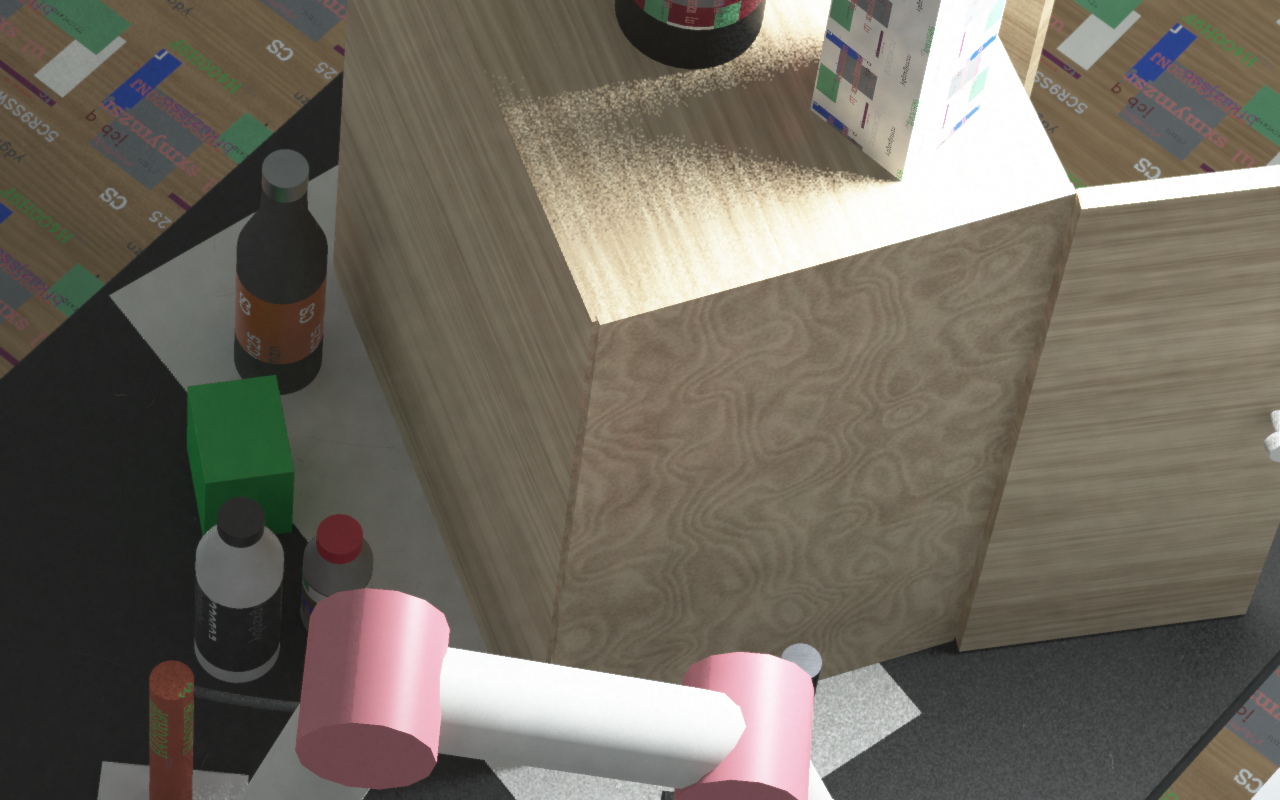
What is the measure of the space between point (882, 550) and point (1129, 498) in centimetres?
16.2

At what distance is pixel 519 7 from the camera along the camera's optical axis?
3059 millimetres

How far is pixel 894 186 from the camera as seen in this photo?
3.014m

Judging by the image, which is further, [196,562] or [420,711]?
[196,562]

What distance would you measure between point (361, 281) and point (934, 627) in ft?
1.479

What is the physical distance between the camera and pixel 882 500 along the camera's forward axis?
326.6 centimetres

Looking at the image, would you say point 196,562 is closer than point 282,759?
No

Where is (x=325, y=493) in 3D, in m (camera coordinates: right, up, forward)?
(-0.211, -0.063, 3.501)

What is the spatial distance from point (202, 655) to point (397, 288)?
272mm

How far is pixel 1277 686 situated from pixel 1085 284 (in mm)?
1519

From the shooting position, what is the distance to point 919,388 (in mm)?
3156

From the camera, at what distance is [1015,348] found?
315.8cm

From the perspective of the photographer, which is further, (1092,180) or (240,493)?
(1092,180)

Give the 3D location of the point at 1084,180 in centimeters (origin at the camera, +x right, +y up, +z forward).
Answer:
(41.0, 20.2, 481.0)

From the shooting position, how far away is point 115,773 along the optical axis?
3363mm

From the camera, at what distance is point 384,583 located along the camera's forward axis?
11.381 ft

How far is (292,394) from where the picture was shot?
3.539 m
